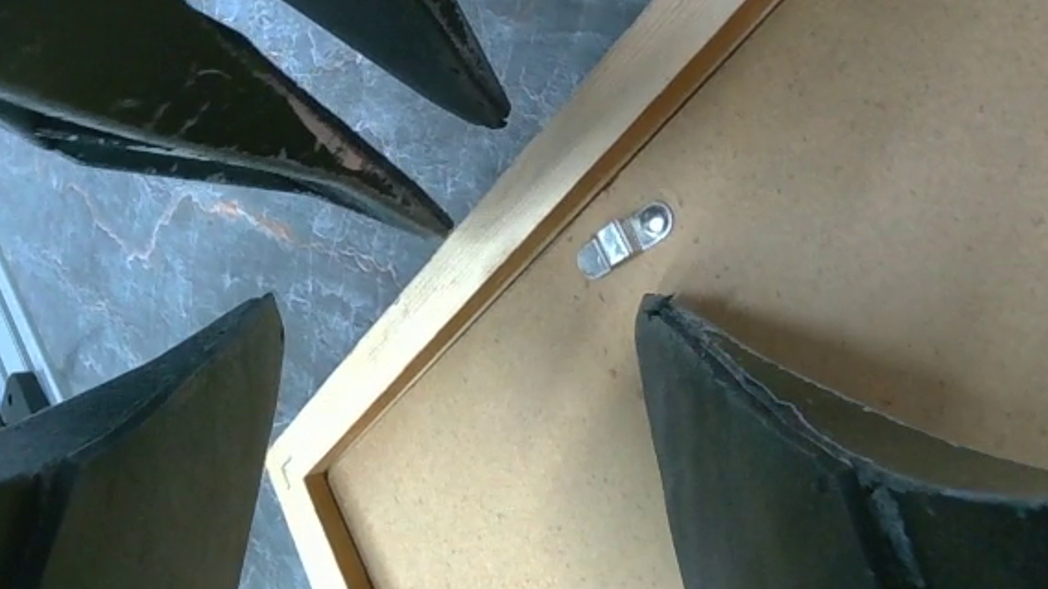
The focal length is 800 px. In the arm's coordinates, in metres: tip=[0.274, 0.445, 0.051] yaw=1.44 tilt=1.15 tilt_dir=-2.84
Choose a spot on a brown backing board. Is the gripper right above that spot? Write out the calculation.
Brown backing board: at (951, 165)
Where the gripper would land: (552, 312)
Offset right in the picture ~ 0.077 m
Offset up in the picture ~ 0.023 m
Picture right, in the arm's axes = (cos(yaw), sin(yaw)) = (cos(1.44), sin(1.44)) = (0.130, 0.991)
Picture up, in the arm's axes = (-sin(yaw), cos(yaw)) = (-0.991, 0.130)
Move = offset right * picture right + offset up * picture up = 0.077 * (0.130, 0.991) + 0.023 * (-0.991, 0.130) = (-0.013, 0.079) m
Goal = tip + move = (0.274, 0.445) + (-0.013, 0.079) = (0.261, 0.524) m
Distance to move = sqrt((-0.013)**2 + 0.079**2) = 0.080 m
Lined up (within 0.02 m)? 0.080 >= 0.02, so no
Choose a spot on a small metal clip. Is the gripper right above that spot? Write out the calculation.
Small metal clip: at (641, 229)
Where the gripper would land: (552, 312)
Offset right in the picture ~ 0.022 m
Offset up in the picture ~ 0.016 m
Picture right, in the arm's axes = (cos(yaw), sin(yaw)) = (cos(1.44), sin(1.44)) = (0.130, 0.991)
Picture up, in the arm's axes = (-sin(yaw), cos(yaw)) = (-0.991, 0.130)
Move = offset right * picture right + offset up * picture up = 0.022 * (0.130, 0.991) + 0.016 * (-0.991, 0.130) = (-0.013, 0.024) m
Goal = tip + move = (0.274, 0.445) + (-0.013, 0.024) = (0.261, 0.469) m
Distance to move = sqrt((-0.013)**2 + 0.024**2) = 0.027 m
Lined up (within 0.02 m)? 0.027 >= 0.02, so no
